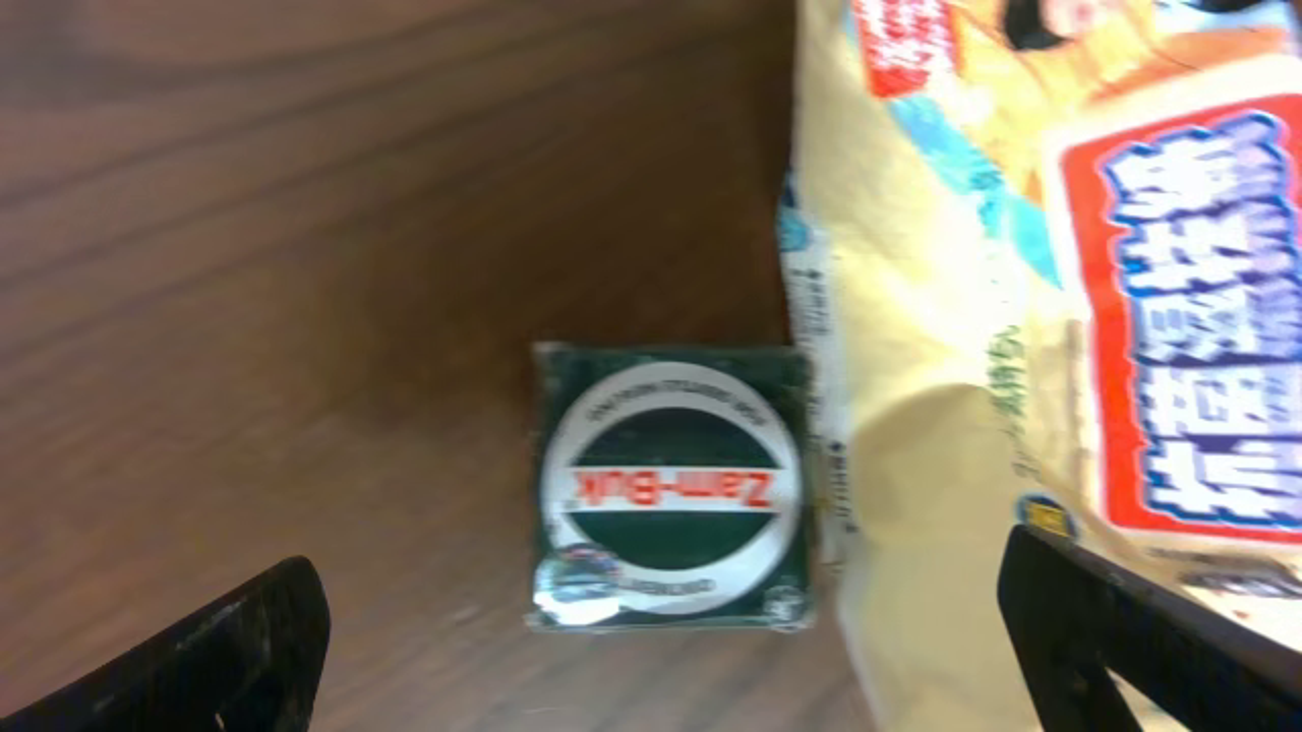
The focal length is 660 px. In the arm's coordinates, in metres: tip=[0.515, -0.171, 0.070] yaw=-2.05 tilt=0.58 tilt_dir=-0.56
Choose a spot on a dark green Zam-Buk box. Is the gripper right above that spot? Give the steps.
Dark green Zam-Buk box: at (672, 446)
Going straight down, the gripper lands at: (632, 557)
Error right in the image ≈ 0.009 m
Error up in the image ≈ 0.024 m
Image right, in the arm's axes = (cos(yaw), sin(yaw)) = (cos(-2.05), sin(-2.05)) = (-0.461, -0.887)
Image up, in the arm's axes = (-sin(yaw), cos(yaw)) = (0.887, -0.461)
Move = error right · image right + error up · image up = 0.009 · (-0.461, -0.887) + 0.024 · (0.887, -0.461) = (0.017, -0.019) m
New position = tip + move = (0.515, -0.171) + (0.017, -0.019) = (0.532, -0.190) m
Distance to move = √(0.017² + (-0.019)²) = 0.025 m
Lined up (within 0.02 m)? 0.025 ≥ 0.02, so no
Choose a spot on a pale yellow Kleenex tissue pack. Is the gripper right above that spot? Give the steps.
Pale yellow Kleenex tissue pack: at (1042, 194)
Going straight down, the gripper lands at: (632, 557)
Error right in the image ≈ 0.086 m
Error up in the image ≈ 0.077 m
Image right, in the arm's axes = (cos(yaw), sin(yaw)) = (cos(-2.05), sin(-2.05)) = (-0.461, -0.887)
Image up, in the arm's axes = (-sin(yaw), cos(yaw)) = (0.887, -0.461)
Move = error right · image right + error up · image up = 0.086 · (-0.461, -0.887) + 0.077 · (0.887, -0.461) = (0.029, -0.112) m
New position = tip + move = (0.515, -0.171) + (0.029, -0.112) = (0.544, -0.283) m
Distance to move = √(0.029² + (-0.112)²) = 0.116 m
Lined up (within 0.02 m)? 0.116 ≥ 0.02, so no
